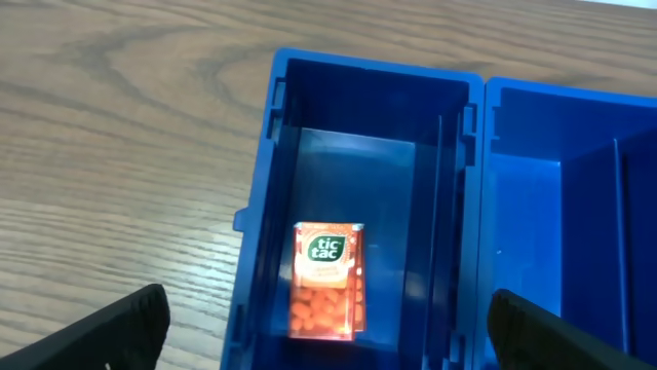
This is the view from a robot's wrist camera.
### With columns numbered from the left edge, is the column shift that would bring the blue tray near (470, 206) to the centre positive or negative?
negative

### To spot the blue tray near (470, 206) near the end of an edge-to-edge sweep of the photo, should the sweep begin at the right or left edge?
left

